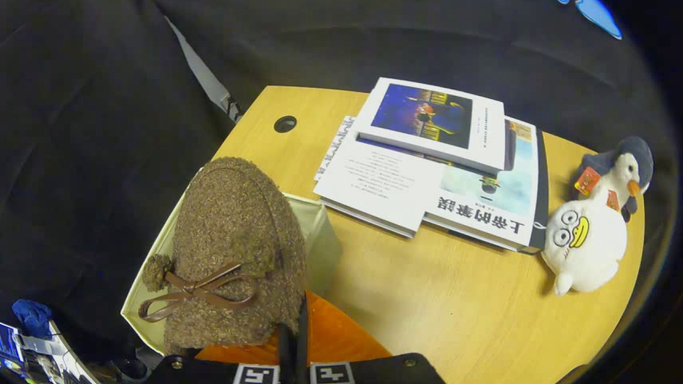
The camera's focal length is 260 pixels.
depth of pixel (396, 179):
0.379 m
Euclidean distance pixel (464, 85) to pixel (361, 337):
0.624 m
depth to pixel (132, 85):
0.575 m
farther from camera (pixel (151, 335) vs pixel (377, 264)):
pixel (377, 264)
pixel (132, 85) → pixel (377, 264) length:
0.906 m
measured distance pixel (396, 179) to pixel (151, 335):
0.418 m
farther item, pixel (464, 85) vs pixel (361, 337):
pixel (464, 85)
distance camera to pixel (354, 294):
0.373 m
